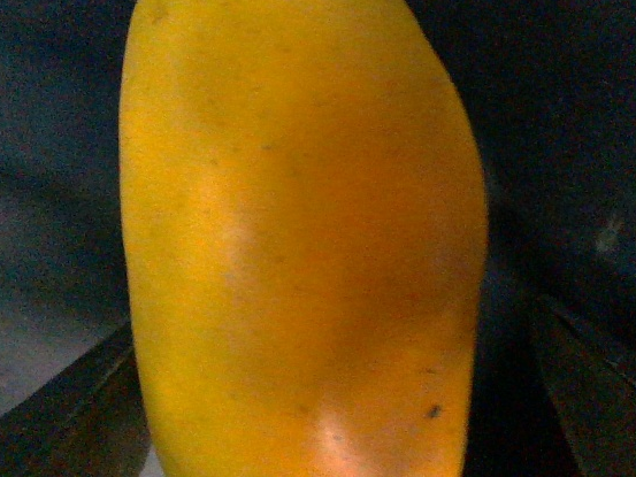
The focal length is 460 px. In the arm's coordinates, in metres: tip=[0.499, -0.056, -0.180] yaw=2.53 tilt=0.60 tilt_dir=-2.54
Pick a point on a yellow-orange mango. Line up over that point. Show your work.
Yellow-orange mango: pixel (300, 224)
Where the gripper would land: (353, 309)
Offset right in the picture ≈ -0.020 m
Offset up in the picture ≈ 0.019 m
Picture right, in the arm's axes = (cos(yaw), sin(yaw)) = (cos(2.53), sin(2.53)) = (-0.819, 0.574)
Picture up, in the arm's axes = (-sin(yaw), cos(yaw)) = (-0.574, -0.819)
Move = offset right × picture right + offset up × picture up = -0.020 × (-0.819, 0.574) + 0.019 × (-0.574, -0.819) = (0.005, -0.027) m
New position = tip + move = (0.499, -0.056) + (0.005, -0.027) = (0.504, -0.083) m
Length of the move = √(0.005² + (-0.027)²) = 0.027 m
Lined up before moving (within 0.02 m)? 0.027 ≥ 0.02, so no
